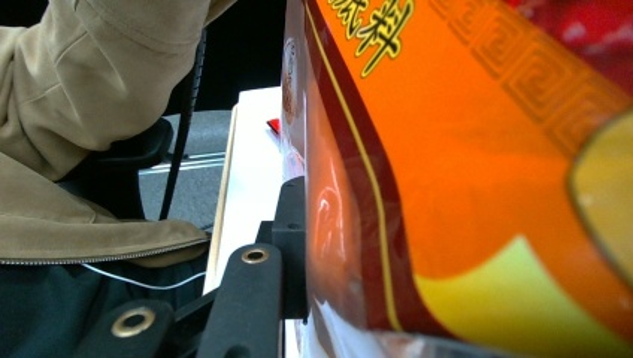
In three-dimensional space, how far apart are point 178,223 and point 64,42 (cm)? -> around 20.3 cm
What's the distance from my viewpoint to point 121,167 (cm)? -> around 37.6 cm
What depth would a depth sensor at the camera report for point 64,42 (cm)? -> around 25.7 cm
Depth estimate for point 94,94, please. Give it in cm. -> around 28.6 cm
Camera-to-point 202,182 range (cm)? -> around 126.4 cm
